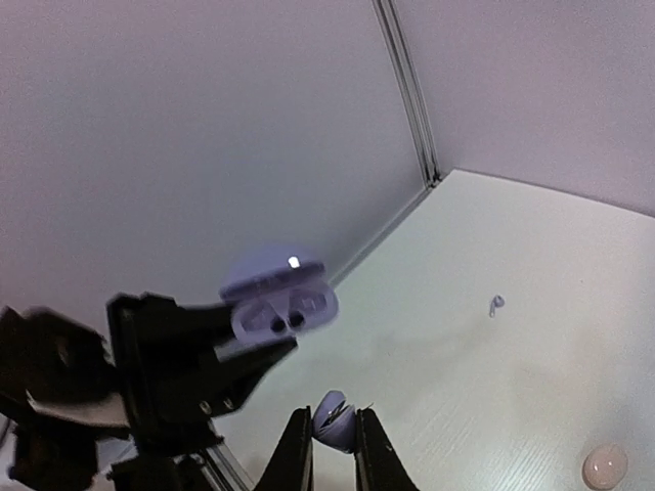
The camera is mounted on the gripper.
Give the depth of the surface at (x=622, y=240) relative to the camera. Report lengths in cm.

Depth: 42.4 cm.

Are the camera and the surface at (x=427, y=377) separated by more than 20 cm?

Yes

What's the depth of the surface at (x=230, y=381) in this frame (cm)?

15.4 cm from the camera.

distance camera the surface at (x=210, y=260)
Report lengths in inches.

Maybe 19.8 in.

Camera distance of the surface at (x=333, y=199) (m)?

Estimated at 0.626 m.

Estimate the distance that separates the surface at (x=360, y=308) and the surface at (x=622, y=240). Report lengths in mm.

It's about 452 mm.

